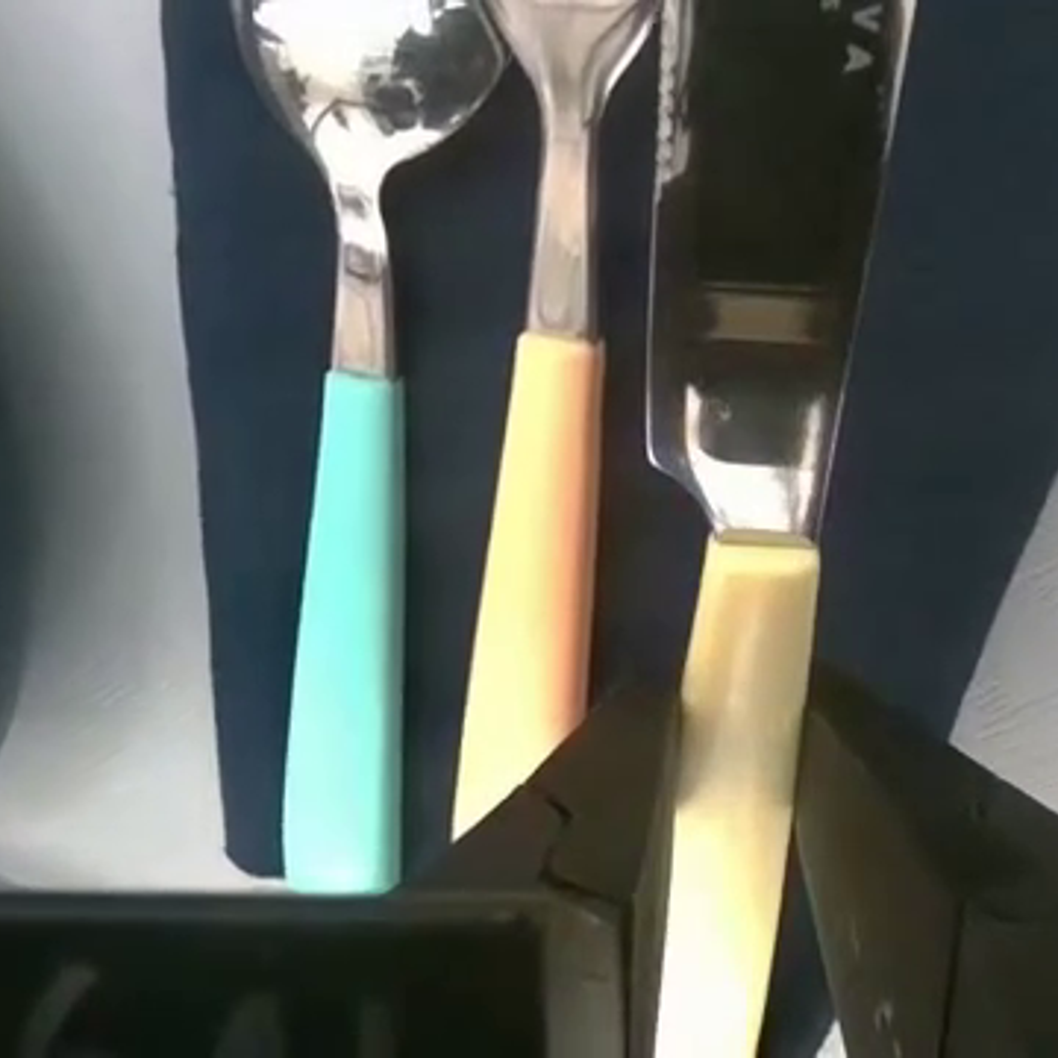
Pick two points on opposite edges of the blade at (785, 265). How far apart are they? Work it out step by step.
Physical size ≈ 2.1 cm
Edges: (652, 260), (864, 269)
Size in the image = √((864 − 652)² + (269 − 260)²) = 212 px
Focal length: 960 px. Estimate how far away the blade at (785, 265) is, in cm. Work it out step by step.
Distance from the camera = focal length × physical size / size in the image = 960 × 2.1 / 212 = 9.5 cm
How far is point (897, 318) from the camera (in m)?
0.101
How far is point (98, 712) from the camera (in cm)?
19.3
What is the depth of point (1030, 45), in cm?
8.8
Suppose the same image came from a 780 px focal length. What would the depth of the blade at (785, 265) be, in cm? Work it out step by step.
Distance from the camera = focal length × physical size / size in the image = 780 × 2.1 / 212 = 7.7 cm
